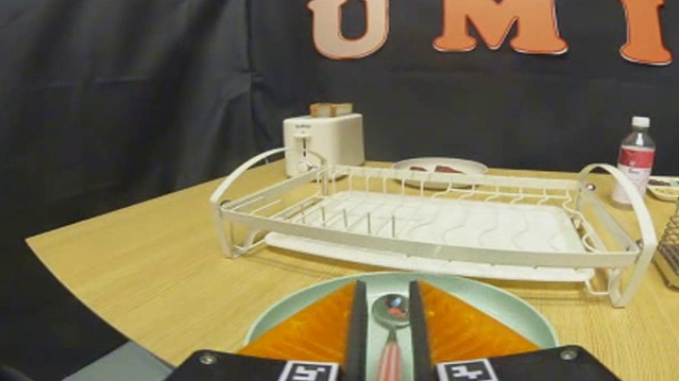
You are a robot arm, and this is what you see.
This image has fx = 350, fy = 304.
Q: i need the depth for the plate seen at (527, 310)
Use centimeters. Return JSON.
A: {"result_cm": 21.5}
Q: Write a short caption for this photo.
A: Gripper holding a spoon near a dish rack
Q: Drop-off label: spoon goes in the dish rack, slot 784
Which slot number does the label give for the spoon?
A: The label gives slot 784.
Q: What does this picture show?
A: It shows a gripper holding a spoon over a pale green dish on a wooden table, with a white dish rack and a toaster behind it.
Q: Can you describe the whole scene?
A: A wooden table holds a white wire dish rack, a white toaster with bread in its slots, a plate and a bottle with a pink label. In front, a gripper with orange and black fingers holds a spoon above a pale green dish. Dark fabric hangs behind the table, with large orange letters on it.
